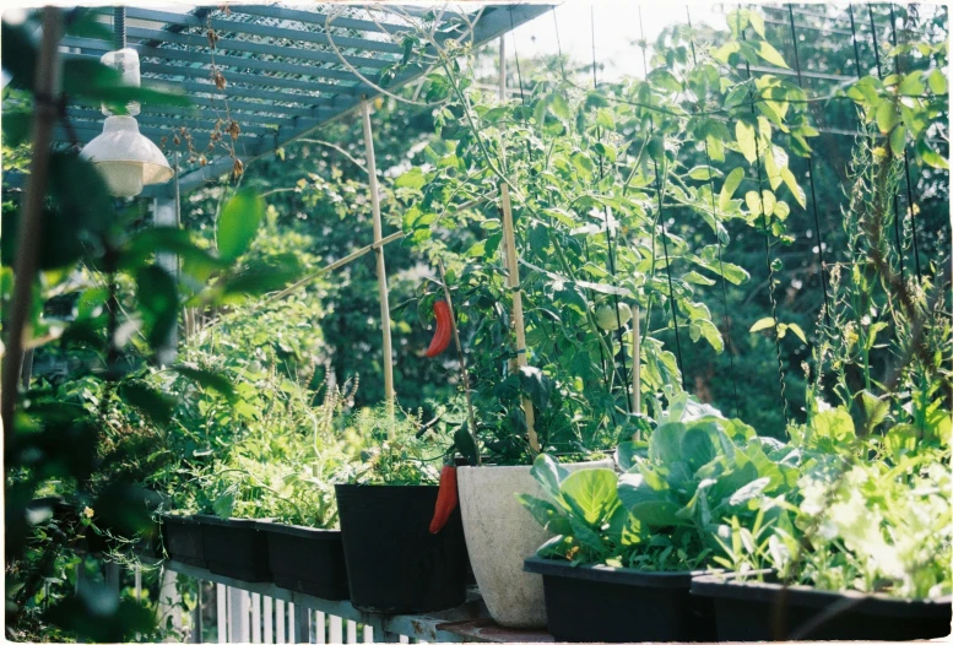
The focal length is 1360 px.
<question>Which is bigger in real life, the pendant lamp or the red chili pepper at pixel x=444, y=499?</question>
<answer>The pendant lamp</answer>
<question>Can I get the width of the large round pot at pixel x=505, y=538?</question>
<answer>0.28m</answer>
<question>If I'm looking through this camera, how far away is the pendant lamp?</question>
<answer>2.91m</answer>
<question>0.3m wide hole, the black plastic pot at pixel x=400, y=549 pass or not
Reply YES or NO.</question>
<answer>YES</answer>
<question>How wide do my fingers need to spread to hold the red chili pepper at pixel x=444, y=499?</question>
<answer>0.04m</answer>
